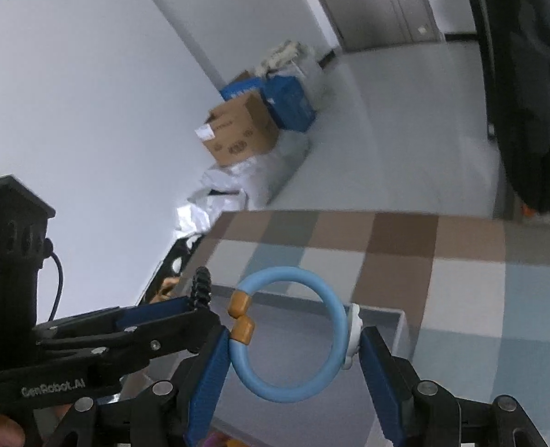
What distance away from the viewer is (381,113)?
3.986ft

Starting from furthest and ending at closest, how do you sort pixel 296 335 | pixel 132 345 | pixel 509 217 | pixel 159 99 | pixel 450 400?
pixel 159 99 > pixel 509 217 > pixel 296 335 > pixel 132 345 > pixel 450 400

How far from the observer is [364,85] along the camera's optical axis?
4.945 ft

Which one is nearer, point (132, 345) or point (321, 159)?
point (132, 345)

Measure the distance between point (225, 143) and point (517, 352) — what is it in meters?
1.154

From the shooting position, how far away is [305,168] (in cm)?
117.0

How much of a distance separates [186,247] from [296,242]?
89.6cm

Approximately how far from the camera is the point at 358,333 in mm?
107

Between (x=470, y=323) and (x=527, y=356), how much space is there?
2.08 inches

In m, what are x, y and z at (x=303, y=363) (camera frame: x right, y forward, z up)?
(0.021, 0.199, -0.108)

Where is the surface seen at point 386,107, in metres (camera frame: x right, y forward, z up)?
(0.529, 1.232, 0.582)

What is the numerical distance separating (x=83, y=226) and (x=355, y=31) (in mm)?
2351

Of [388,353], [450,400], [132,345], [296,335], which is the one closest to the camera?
[450,400]

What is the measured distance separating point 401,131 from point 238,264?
1.026 meters

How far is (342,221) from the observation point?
0.289 meters

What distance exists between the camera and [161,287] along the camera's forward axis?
949 mm

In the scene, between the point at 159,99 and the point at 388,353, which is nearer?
the point at 388,353

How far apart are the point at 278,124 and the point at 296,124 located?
0.329 ft

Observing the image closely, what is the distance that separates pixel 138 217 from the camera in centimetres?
102.4

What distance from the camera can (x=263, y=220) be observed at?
0.351 meters

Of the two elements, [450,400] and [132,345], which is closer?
[450,400]

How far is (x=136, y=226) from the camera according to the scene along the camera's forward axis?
1.016 metres

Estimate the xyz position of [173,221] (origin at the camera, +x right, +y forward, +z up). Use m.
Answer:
(-0.426, 1.145, 0.015)
